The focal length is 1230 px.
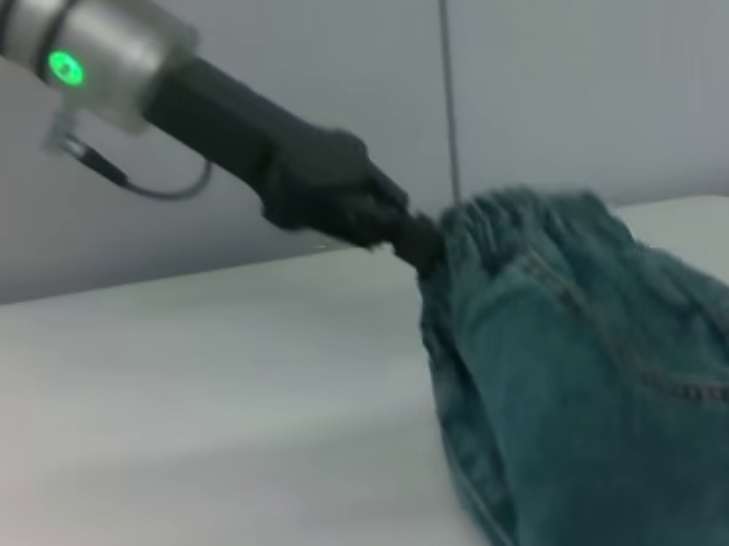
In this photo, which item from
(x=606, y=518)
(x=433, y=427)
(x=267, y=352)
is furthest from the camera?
(x=267, y=352)

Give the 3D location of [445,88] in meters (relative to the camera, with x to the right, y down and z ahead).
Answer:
(0.051, -0.116, 0.762)

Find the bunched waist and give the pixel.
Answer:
[522, 226]

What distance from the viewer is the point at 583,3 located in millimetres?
748

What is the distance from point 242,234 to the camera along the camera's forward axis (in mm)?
785

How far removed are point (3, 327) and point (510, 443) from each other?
364mm

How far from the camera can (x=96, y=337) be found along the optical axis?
700 millimetres

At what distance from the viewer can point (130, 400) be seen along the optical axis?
0.620m

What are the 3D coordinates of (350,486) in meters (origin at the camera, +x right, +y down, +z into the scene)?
(-0.006, 0.089, 0.522)

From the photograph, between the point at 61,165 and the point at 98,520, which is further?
the point at 61,165

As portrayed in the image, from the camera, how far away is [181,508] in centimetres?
52.0

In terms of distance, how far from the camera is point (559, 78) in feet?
2.521

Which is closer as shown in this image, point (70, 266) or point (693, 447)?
point (693, 447)

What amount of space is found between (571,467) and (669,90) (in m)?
0.386

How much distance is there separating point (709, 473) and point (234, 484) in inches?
7.78

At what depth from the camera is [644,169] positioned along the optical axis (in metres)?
0.805

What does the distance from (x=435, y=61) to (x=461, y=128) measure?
48 mm

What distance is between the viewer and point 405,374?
0.615 metres
